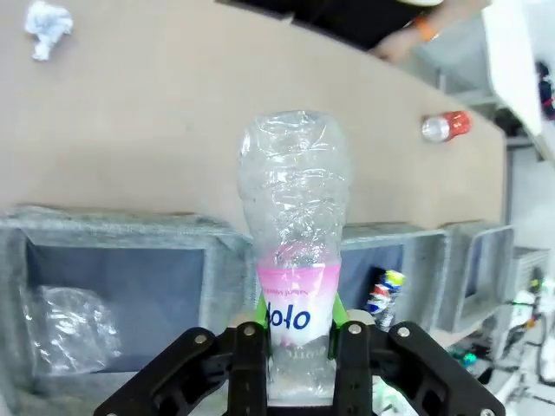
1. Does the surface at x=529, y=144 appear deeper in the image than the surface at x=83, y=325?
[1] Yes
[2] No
1
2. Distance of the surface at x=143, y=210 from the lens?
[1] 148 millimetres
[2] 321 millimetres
2
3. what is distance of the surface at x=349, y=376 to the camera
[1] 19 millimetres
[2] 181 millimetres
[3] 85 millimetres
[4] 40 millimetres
3
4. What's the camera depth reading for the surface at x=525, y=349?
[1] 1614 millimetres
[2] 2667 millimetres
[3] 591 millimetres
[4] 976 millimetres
1
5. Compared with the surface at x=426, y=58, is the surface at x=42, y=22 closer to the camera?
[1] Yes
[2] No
1
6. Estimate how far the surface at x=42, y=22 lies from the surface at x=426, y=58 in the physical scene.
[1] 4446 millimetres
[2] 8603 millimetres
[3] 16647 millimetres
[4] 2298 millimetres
4
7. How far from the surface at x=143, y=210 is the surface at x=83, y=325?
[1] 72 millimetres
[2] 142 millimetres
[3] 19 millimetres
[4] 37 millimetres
2
